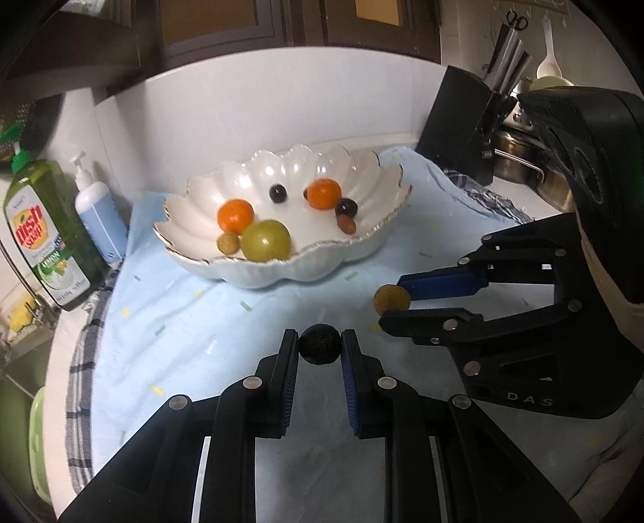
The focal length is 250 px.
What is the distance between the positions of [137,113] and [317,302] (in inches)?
14.28

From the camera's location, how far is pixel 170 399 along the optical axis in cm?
6.5

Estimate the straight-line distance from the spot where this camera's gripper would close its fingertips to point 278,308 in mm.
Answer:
88

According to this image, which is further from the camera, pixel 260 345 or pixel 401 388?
pixel 260 345

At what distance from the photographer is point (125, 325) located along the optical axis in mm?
199

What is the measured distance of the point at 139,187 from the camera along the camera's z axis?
0.296 meters

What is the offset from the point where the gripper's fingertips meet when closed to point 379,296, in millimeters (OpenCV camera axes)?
(37, -21, 15)

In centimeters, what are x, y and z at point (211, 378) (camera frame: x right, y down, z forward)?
(-8.2, 8.0, 16.4)

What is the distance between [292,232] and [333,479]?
0.250m

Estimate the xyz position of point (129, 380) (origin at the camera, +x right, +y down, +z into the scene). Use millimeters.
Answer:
(-167, 95, 155)

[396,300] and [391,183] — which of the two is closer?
[396,300]

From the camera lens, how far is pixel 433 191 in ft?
1.164

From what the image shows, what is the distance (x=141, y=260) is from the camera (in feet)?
0.926

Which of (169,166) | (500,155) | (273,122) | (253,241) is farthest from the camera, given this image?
(500,155)

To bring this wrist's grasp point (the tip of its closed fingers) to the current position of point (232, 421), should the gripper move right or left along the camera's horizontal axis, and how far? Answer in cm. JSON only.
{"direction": "left", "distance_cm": 2.4}

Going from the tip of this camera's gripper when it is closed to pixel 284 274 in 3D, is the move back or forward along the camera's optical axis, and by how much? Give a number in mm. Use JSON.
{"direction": "forward", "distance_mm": 52}

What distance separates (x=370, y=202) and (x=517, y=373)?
25.5cm

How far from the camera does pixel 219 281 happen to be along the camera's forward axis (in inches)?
9.36

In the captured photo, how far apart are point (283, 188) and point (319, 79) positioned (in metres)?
0.210

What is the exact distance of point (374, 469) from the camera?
113 millimetres

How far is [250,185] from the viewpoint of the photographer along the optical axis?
13.68 inches

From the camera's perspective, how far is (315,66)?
300 mm

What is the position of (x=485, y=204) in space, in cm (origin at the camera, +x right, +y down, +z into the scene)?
(27.8, -11.5, 33.4)

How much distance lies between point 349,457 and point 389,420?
0.087 meters

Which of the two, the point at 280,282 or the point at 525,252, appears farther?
the point at 280,282

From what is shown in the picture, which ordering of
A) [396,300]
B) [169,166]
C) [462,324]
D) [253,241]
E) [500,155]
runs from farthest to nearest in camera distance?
1. [500,155]
2. [169,166]
3. [253,241]
4. [396,300]
5. [462,324]

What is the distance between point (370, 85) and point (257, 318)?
1.462 feet
